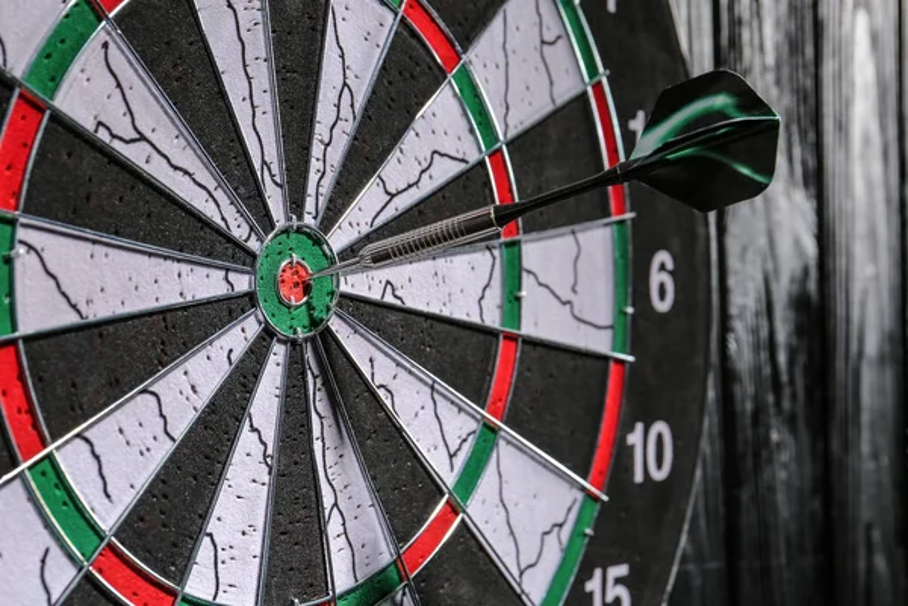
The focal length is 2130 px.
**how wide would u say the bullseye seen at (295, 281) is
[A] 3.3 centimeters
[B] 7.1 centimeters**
A

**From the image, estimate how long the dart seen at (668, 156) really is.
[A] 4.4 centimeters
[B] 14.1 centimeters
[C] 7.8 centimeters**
B

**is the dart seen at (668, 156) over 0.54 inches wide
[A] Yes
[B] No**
A

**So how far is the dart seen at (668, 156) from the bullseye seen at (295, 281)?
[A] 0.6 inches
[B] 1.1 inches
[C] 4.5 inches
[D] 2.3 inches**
C

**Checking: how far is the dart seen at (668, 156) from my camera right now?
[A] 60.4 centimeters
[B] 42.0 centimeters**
A

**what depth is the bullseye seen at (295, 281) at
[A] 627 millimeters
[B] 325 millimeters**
A

